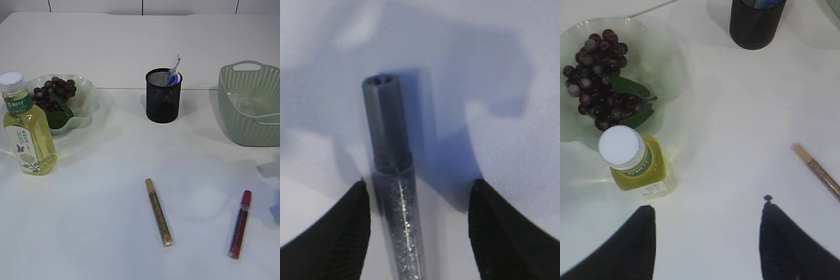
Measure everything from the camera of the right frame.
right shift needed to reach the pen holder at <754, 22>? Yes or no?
yes
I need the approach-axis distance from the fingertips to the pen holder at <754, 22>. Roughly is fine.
41 cm
